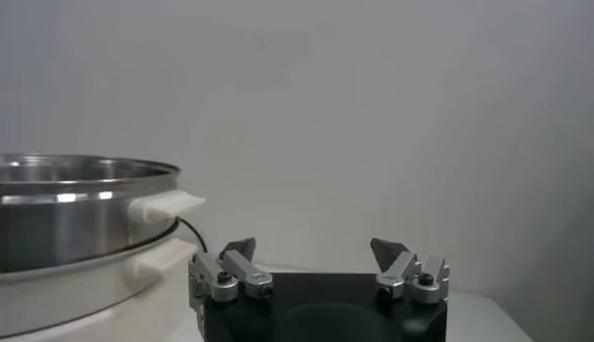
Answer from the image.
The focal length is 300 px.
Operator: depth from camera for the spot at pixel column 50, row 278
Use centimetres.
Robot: 25.3
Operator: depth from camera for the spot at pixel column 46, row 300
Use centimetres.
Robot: 25.3
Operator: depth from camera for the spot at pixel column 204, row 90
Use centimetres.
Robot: 64.8
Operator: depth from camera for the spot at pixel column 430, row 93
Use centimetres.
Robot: 55.5
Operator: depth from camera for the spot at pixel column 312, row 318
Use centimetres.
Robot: 12.3
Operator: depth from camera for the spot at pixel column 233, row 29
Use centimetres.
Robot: 62.1
